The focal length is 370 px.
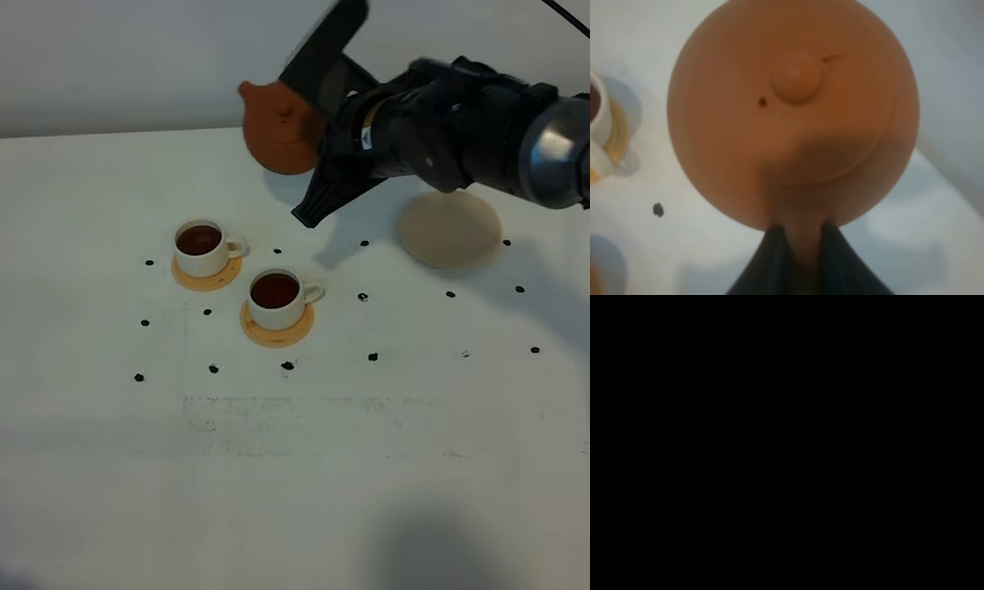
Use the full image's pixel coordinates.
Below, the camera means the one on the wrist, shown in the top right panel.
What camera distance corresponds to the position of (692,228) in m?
0.246

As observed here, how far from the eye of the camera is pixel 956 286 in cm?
29.9

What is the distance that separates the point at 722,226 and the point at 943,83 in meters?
0.244

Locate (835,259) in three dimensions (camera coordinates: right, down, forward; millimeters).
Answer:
(12, 28, 93)

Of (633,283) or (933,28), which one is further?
(933,28)

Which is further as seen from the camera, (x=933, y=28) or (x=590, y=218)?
(x=933, y=28)

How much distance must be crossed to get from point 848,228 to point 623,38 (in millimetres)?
218

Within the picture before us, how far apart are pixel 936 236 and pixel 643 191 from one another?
0.229 meters

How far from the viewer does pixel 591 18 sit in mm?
271

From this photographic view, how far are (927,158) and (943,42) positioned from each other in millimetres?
122

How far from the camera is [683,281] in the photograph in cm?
23.2

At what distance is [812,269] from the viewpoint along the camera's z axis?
106 millimetres

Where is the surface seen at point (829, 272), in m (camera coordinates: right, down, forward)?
(0.010, 0.031, 0.093)

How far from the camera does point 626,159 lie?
0.808 feet

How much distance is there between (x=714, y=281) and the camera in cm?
23.9

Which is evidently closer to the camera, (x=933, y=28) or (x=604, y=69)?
(x=604, y=69)

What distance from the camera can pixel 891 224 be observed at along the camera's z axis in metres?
0.300

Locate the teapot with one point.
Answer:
(793, 110)
